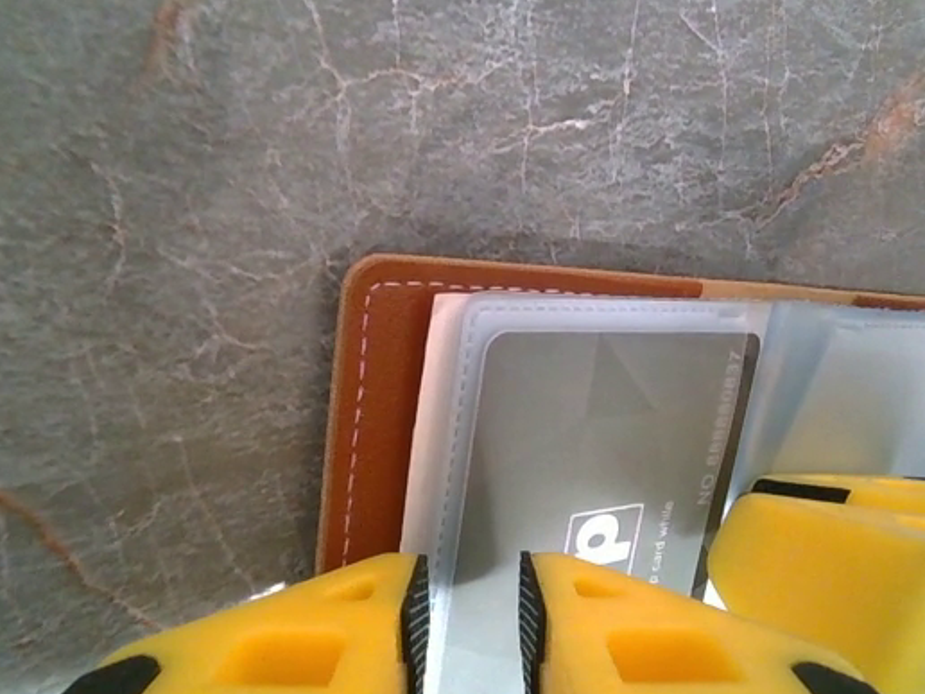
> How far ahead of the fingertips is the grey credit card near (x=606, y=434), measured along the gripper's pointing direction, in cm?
Approx. 1.7cm.
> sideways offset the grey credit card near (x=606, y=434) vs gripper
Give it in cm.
For the grey credit card near (x=606, y=434): 1.9cm to the right.
